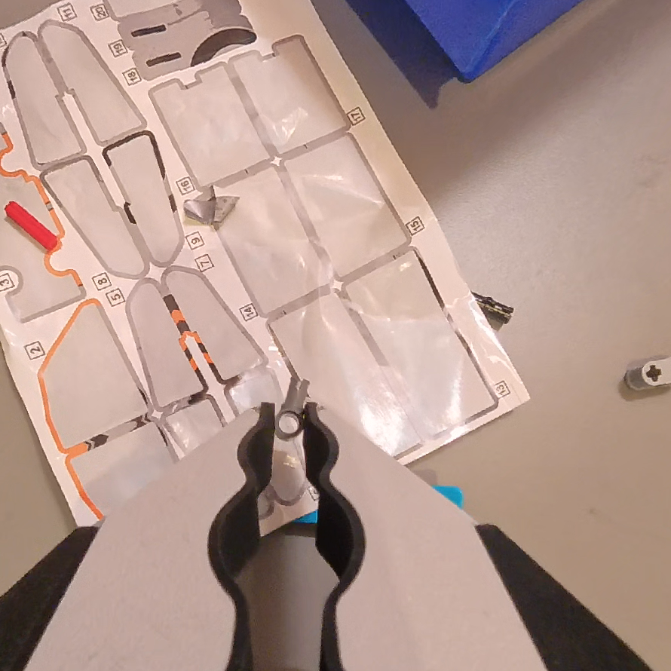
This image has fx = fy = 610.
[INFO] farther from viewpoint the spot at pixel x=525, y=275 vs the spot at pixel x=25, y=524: the spot at pixel x=525, y=275
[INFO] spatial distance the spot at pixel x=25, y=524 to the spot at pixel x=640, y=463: 185 mm
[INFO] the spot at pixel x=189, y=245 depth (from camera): 189 mm
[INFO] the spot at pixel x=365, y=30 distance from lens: 219 mm
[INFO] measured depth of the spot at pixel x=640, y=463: 190 mm
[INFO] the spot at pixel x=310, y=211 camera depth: 198 mm
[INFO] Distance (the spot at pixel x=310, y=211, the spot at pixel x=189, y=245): 38 mm
